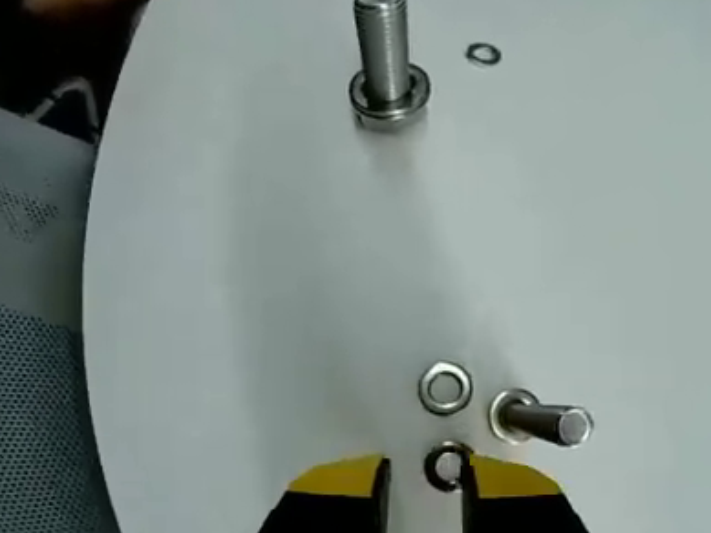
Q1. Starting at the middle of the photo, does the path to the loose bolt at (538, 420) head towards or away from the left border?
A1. away from

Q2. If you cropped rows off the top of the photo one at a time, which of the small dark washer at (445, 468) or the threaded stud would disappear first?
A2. the threaded stud

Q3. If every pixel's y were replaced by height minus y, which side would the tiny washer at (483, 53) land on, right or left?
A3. right

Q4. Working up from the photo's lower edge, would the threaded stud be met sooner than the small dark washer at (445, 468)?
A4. no

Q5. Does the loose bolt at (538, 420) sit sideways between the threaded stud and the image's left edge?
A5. no

